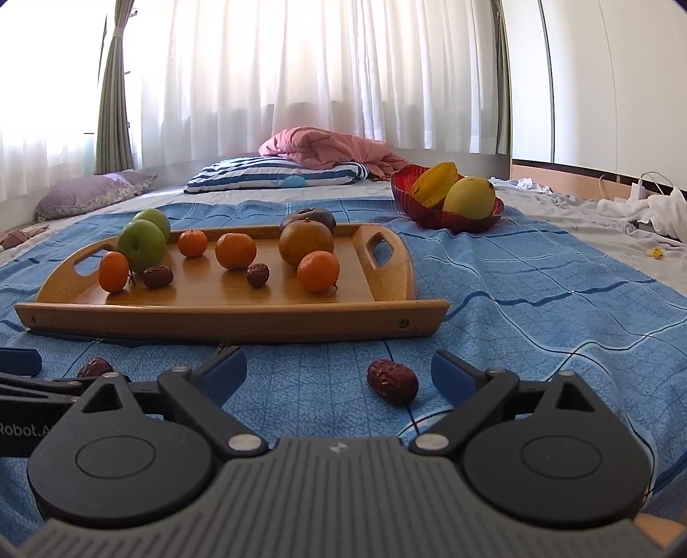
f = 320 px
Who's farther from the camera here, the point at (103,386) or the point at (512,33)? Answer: The point at (512,33)
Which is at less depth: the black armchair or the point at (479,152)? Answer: Not in frame
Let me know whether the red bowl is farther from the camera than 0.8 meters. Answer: No
